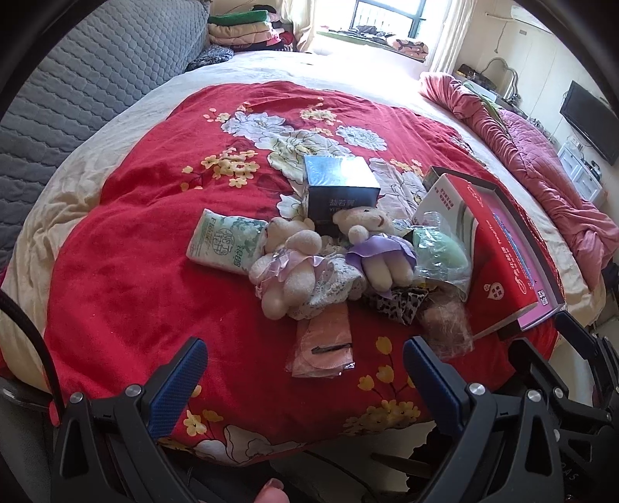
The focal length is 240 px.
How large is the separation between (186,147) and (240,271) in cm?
27.4

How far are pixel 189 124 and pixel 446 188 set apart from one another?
18.27 inches

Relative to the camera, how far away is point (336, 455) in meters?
0.503

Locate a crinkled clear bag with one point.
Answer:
[439,252]

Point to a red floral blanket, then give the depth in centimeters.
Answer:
(147,240), 21.9 centimeters

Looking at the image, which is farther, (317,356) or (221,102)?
(221,102)

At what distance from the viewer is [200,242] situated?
21.2cm

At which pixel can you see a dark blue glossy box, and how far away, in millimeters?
(341, 190), 225 millimeters

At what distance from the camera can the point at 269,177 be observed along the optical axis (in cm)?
30.9

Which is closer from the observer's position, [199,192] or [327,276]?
[327,276]

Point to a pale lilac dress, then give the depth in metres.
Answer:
[288, 265], 0.172 metres

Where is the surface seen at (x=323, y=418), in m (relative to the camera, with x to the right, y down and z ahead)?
(0.014, 0.128, 0.178)

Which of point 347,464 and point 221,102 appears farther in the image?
point 347,464

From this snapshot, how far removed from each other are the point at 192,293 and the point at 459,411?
219 mm

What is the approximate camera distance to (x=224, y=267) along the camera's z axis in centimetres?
21.3

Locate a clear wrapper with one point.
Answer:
(323, 343)

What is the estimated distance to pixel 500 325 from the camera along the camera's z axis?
0.171 metres

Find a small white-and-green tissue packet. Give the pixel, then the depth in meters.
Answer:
(221,242), 0.213 meters

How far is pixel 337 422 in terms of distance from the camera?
0.183 metres

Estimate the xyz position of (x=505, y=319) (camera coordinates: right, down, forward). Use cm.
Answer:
(18.1, 4.4, 15.8)

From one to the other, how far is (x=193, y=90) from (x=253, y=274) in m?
0.722

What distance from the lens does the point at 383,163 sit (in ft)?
1.169

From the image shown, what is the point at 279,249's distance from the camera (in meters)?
0.207
